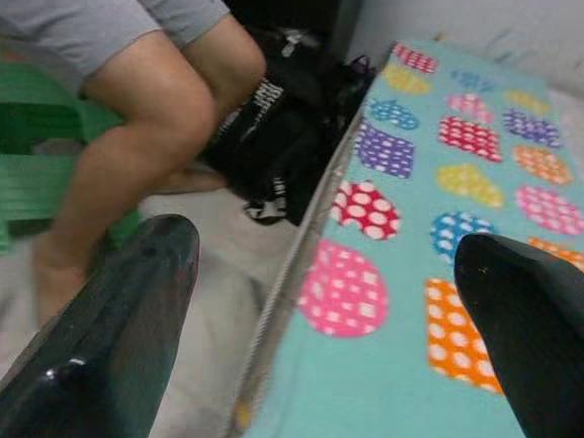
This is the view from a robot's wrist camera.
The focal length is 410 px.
- Give me the range from the camera to the point at (364, 148).
[A] 73.6 centimeters
[B] 124.3 centimeters
- [A]
- Give me the range from the camera to the point at (257, 101).
[A] 221.2 centimeters
[B] 111.3 centimeters
- [B]
- Give me the range from the camera to the point at (288, 339).
[A] 20.3 centimeters
[B] 42.8 centimeters
- [B]
- Give me the range from the camera to the point at (292, 279).
[A] 52.2 centimeters
[B] 15.6 centimeters
[C] 28.6 centimeters
- [A]
- Give me the range from the camera to the point at (552, 228).
[A] 68.4 centimeters
[B] 164.5 centimeters
[C] 106.1 centimeters
[D] 255.1 centimeters
- [A]
- Give me the range from the camera to the point at (4, 24).
[A] 54.5 centimeters
[B] 87.2 centimeters
- [A]
- What depth does the camera see the point at (323, 231) at?
[A] 81.0 centimeters
[B] 38.0 centimeters
[C] 55.5 centimeters
- [C]
